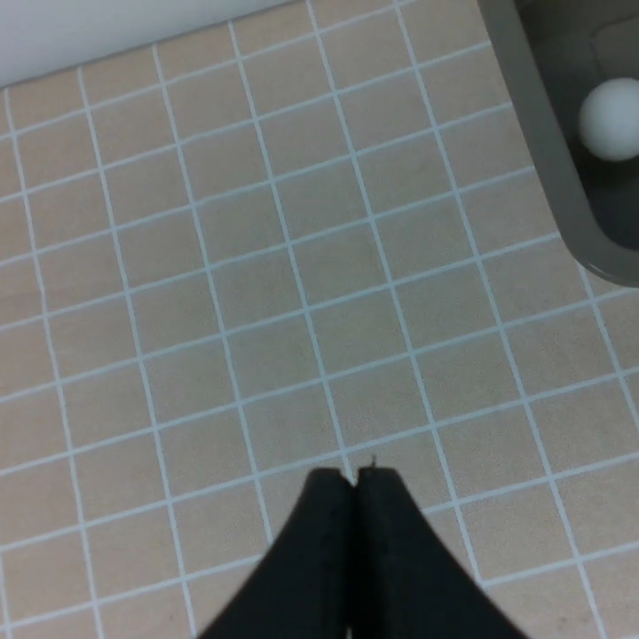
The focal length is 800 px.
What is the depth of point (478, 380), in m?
0.409
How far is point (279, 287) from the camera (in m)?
0.438
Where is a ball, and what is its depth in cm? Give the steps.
Pixel: (622, 116)
Edge pixels: (620, 78), (620, 161)
Size in pixels = 161 - 78 = 83 px
Physical size ~ 4.0 cm
Distance from the camera = focal length * physical size / size in pixels = 800 * 4.0 / 83 = 38.6 cm
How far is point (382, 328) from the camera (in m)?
0.423
